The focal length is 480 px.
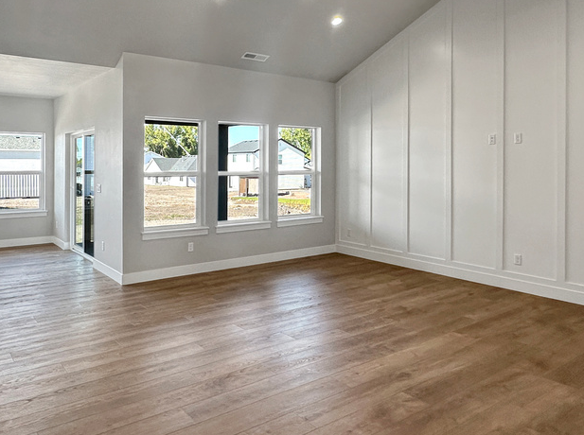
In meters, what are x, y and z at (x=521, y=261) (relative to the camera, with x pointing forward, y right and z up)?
(5.70, 2.61, -0.48)

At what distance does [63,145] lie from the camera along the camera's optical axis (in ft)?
26.1

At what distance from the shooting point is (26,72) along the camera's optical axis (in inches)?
238

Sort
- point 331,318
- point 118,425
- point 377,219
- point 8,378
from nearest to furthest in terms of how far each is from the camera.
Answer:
point 118,425, point 8,378, point 331,318, point 377,219

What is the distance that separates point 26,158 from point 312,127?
5.24 m

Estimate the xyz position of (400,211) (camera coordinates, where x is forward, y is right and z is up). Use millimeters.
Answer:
(6898, 1532, 109)

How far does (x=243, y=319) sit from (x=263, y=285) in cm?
127

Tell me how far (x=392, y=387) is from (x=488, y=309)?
86.0 inches

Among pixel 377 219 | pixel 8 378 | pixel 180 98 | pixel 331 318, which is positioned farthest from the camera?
pixel 377 219

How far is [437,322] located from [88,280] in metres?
4.15

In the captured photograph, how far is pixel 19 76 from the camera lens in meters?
6.28

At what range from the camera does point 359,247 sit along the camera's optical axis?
7624mm

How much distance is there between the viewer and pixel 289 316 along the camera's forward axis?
15.5 ft

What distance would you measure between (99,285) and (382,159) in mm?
4237

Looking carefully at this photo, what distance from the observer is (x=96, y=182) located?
256 inches

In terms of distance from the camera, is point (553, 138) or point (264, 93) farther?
point (264, 93)

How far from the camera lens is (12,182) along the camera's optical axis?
8.27 m

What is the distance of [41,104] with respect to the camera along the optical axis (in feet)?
27.3

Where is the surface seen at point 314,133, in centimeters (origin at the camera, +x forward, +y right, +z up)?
(771, 36, 138)

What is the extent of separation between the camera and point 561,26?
5.10 m

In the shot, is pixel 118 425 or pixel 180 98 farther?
pixel 180 98

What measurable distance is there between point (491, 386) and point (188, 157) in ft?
14.9

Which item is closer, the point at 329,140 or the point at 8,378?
the point at 8,378
